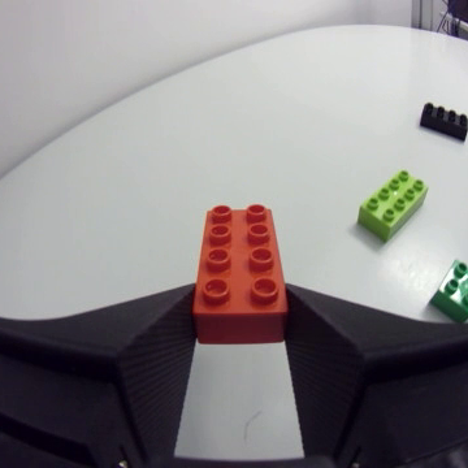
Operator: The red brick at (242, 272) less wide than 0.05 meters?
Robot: yes
